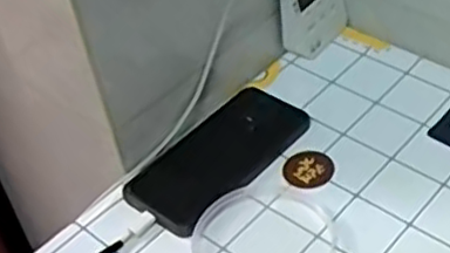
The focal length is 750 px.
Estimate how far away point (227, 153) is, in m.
0.59
